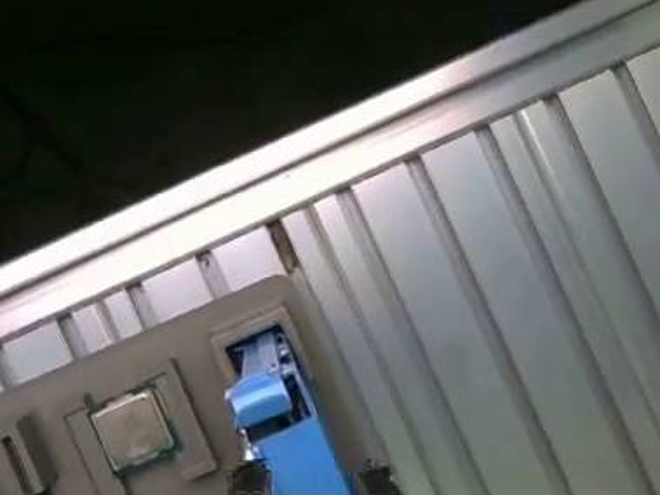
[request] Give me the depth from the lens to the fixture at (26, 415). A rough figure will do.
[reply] 13 inches.
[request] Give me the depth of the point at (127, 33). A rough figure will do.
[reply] 45 inches.
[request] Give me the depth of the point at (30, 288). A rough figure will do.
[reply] 14 inches.
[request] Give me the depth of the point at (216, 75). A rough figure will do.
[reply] 46 inches.
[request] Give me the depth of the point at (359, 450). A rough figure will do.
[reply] 14 inches.
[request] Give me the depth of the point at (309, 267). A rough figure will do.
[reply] 14 inches.
